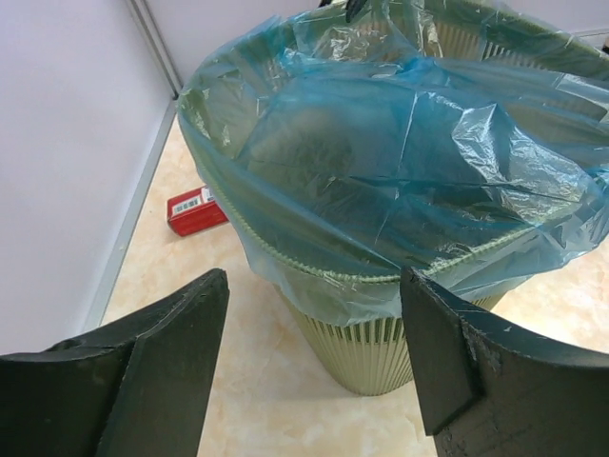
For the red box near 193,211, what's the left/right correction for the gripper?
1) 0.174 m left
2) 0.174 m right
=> 1)
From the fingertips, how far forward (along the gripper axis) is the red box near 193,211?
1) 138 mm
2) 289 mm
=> 2)
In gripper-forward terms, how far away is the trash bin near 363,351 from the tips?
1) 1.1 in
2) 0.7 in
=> 1)
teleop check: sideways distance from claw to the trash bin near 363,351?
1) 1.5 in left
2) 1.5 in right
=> 2)
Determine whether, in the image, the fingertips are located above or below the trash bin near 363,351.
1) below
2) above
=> 2)
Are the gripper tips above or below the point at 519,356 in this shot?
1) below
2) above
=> 2)
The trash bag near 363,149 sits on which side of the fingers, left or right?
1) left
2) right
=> 2)
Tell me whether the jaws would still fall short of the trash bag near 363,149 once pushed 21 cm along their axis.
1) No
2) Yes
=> 1)
